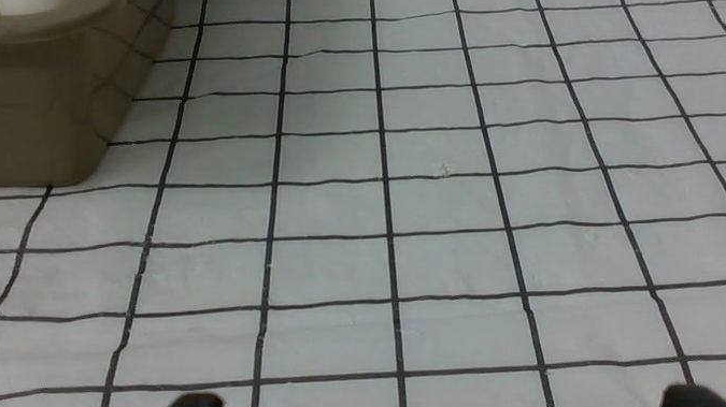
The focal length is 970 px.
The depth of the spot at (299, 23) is five hundred fifty-six millimetres.
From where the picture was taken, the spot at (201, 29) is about five hundred fifty-four millimetres away.
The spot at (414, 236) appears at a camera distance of three hundred ninety-one millimetres.
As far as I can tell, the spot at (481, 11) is five hundred sixty-two millimetres from the camera.
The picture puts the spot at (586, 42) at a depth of five hundred twenty-seven millimetres.
